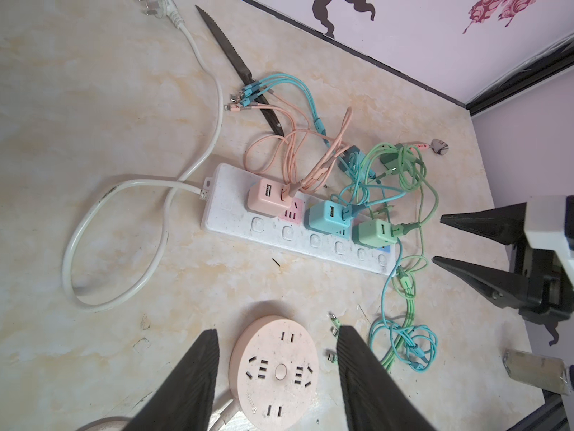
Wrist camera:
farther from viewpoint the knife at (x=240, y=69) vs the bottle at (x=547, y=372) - the bottle
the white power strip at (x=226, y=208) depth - 27.3 centimeters
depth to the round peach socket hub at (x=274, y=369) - 26.7 centimeters
